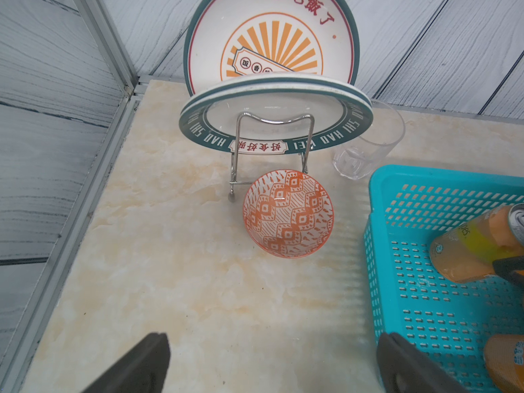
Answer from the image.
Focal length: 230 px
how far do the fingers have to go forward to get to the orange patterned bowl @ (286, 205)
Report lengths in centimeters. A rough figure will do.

Approx. 24 cm.

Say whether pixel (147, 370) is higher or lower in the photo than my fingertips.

Pixel (147, 370) is lower in the photo.

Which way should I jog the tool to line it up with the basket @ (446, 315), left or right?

It's right for the basket @ (446, 315).

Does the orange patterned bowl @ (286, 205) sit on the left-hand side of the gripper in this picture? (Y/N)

N

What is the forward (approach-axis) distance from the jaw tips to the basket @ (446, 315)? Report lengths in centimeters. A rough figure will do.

15 cm in the pointing direction.

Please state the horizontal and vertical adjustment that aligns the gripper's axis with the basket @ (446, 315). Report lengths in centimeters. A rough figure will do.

The in-plane displacement from the gripper axis to the basket @ (446, 315) amounts to 24 cm to the right and 16 cm down.

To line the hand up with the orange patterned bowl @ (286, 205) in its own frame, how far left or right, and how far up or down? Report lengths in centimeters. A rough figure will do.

You'd move 3 cm to the right and 6 cm down.

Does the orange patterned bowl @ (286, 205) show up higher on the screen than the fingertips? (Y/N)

Y.

